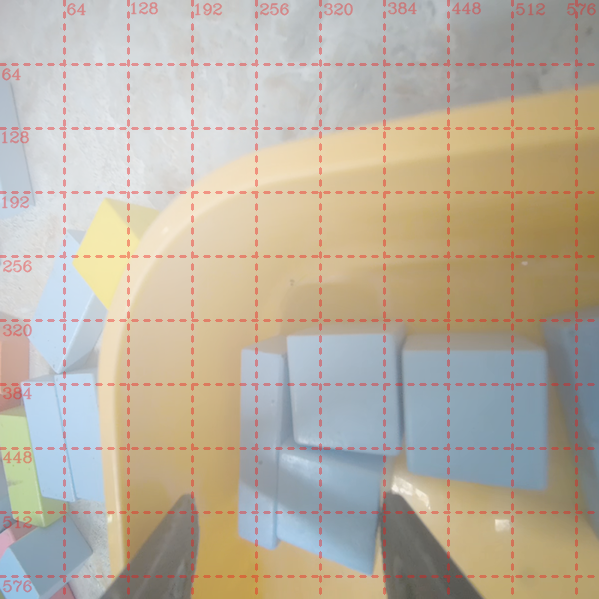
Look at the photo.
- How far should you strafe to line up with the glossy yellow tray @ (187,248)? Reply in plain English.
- It's 0.022 meters to the left.
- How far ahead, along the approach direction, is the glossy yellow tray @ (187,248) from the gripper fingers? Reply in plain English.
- Still 0.006 meters.
